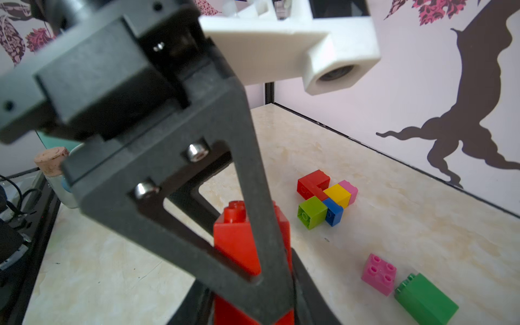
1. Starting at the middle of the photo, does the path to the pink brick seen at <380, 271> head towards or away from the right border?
towards
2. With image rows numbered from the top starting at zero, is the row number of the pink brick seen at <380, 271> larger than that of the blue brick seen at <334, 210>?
yes
